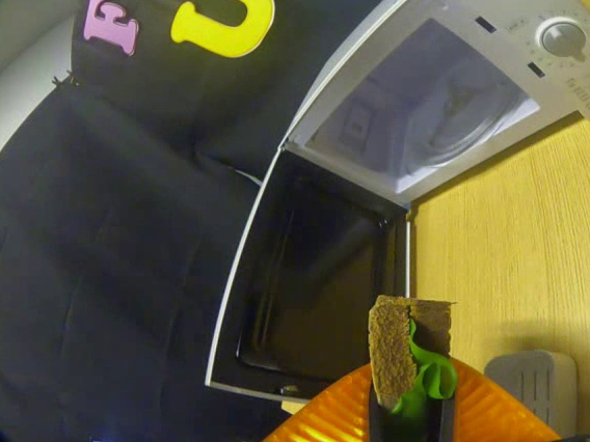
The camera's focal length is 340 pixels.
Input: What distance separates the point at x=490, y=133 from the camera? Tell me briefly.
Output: Approximately 0.349 metres.
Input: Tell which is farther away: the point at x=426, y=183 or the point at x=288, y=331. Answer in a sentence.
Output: The point at x=426, y=183 is further.
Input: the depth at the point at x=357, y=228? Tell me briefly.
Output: About 0.449 metres.
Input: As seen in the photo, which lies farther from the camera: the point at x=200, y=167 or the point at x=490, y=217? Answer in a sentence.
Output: The more distant is the point at x=200, y=167.
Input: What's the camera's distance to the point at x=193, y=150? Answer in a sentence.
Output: I'd estimate 1.222 metres.
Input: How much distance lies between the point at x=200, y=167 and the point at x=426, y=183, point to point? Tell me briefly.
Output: ~0.935 metres
